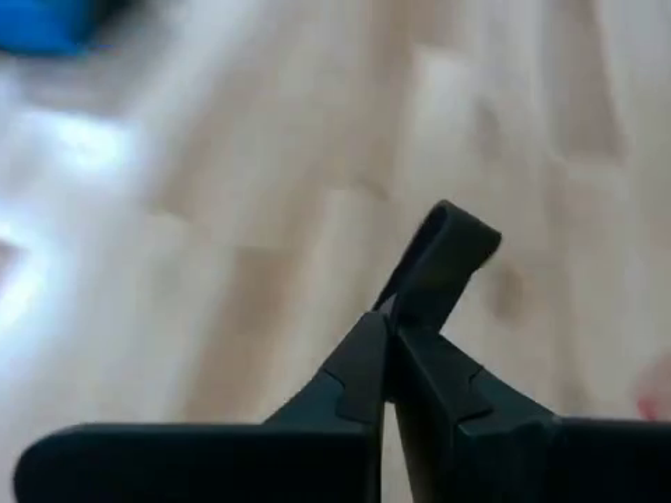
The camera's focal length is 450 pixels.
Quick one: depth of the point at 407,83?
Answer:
13.1 inches
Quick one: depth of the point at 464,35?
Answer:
14.0 inches
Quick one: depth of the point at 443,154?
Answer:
11.3 inches
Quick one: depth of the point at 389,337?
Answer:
3.5 inches
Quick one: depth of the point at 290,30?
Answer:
15.4 inches
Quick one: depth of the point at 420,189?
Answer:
10.8 inches
